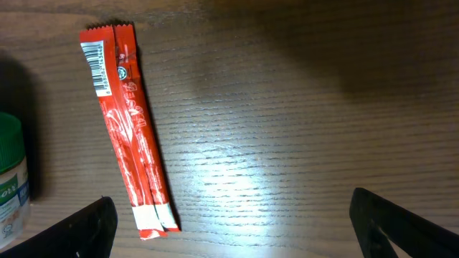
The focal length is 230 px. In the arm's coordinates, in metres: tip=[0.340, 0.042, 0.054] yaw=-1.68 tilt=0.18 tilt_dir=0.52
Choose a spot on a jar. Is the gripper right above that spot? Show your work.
Jar: pixel (15, 203)
Going straight down, the gripper lands at: (238, 153)
Error right in the picture ≈ -0.152 m
Error up in the picture ≈ -0.035 m
Picture right, in the arm's axes = (cos(yaw), sin(yaw)) = (cos(-1.68), sin(-1.68)) = (-0.109, -0.994)
Picture up, in the arm's axes = (-sin(yaw), cos(yaw)) = (0.994, -0.109)
Move = error right × picture right + error up × picture up = -0.152 × (-0.109, -0.994) + (-0.035) × (0.994, -0.109) = (-0.018, 0.155) m
Target = tip + move = (0.340, 0.042) + (-0.018, 0.155) = (0.322, 0.197) m
Distance to move = √((-0.018)² + 0.155²) = 0.156 m
Lined up (within 0.02 m)? 0.156 ≥ 0.02, so no
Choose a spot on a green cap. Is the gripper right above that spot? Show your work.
Green cap: pixel (11, 140)
Going straight down, the gripper lands at: (238, 153)
Error right in the picture ≈ -0.148 m
Error up in the picture ≈ 0.009 m
Picture right, in the arm's axes = (cos(yaw), sin(yaw)) = (cos(-1.68), sin(-1.68)) = (-0.109, -0.994)
Picture up, in the arm's axes = (-sin(yaw), cos(yaw)) = (0.994, -0.109)
Move = error right × picture right + error up × picture up = -0.148 × (-0.109, -0.994) + 0.009 × (0.994, -0.109) = (0.025, 0.146) m
Target = tip + move = (0.340, 0.042) + (0.025, 0.146) = (0.365, 0.188) m
Distance to move = √(0.025² + 0.146²) = 0.148 m
Lined up (within 0.02 m)? 0.148 ≥ 0.02, so no
